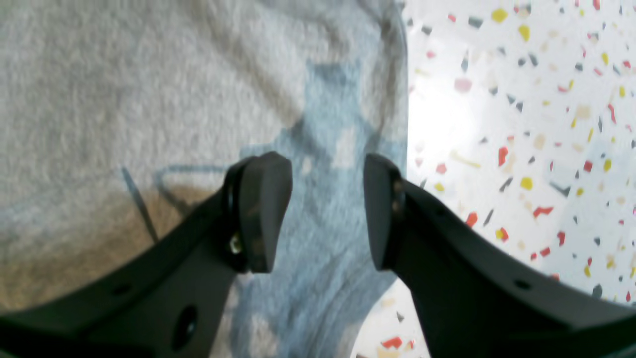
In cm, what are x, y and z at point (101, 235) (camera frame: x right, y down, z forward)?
(-12.7, 3.3, 15.8)

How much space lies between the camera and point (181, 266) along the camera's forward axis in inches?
2.48

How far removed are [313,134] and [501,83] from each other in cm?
15.7

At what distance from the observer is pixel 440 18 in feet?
0.653

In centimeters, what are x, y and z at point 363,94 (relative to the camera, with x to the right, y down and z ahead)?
(3.1, -5.9, 18.8)

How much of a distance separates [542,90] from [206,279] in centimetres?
27.9

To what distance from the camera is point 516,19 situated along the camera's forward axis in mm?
214

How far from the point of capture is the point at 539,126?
8.73 inches

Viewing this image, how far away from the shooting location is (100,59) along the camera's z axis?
0.502ft

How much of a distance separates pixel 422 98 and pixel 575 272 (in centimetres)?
20.6

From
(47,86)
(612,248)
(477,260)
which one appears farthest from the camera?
(612,248)

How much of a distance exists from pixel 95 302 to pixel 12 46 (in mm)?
181

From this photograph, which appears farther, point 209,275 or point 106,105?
point 106,105

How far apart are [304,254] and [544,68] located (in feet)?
0.799

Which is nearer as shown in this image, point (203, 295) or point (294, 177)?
point (203, 295)

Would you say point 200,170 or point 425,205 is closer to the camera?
point 425,205

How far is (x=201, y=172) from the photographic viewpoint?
0.169m

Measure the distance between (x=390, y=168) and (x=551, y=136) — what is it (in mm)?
220

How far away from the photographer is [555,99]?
22.4cm

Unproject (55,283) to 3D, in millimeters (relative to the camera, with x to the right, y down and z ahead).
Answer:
(-151, 60, 154)

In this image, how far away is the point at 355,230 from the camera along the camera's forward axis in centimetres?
19.2

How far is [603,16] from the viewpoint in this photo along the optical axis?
0.767 ft

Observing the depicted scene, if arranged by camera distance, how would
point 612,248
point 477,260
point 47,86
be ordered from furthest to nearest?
point 612,248, point 47,86, point 477,260
